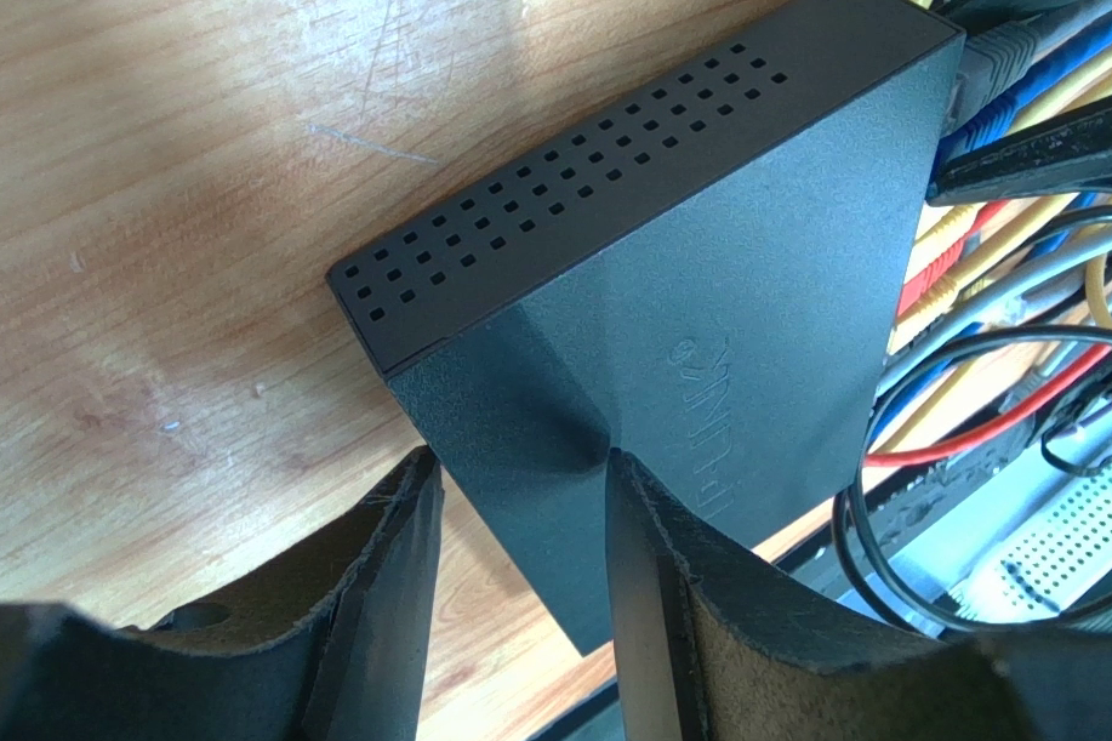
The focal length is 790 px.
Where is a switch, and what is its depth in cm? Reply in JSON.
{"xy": [725, 271], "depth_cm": 13.0}
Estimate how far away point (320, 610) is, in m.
0.074
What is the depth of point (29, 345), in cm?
10.1
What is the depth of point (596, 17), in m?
0.118
